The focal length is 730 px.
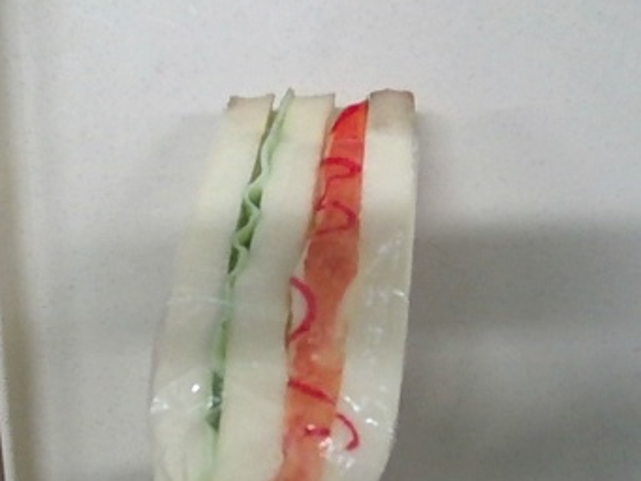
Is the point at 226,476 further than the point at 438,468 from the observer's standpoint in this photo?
No

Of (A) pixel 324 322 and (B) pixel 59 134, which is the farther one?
(B) pixel 59 134

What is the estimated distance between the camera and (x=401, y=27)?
20.1 centimetres

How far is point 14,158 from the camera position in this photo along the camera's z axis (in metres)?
0.206

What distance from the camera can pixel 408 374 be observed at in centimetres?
21.5

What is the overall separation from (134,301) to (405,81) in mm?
99

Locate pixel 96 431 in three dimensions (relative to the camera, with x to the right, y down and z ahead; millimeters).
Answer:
(-69, 59, 219)

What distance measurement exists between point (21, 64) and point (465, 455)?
0.558 ft

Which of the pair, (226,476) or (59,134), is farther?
(59,134)

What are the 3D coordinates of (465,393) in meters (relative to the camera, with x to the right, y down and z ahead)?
(0.043, 0.046, 0.215)

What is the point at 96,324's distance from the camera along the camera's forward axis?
21.4cm

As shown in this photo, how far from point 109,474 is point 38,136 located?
4.08 inches

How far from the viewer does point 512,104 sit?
20.4 centimetres

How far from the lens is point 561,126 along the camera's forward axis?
204 mm

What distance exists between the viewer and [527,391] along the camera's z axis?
21.5cm

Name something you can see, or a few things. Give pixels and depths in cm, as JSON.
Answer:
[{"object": "tray", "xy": [611, 104], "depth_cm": 20.4}, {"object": "sandwich", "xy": [294, 329], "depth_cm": 14.2}]

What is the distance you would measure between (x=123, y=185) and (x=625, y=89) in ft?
0.462

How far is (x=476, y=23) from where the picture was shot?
0.201 m
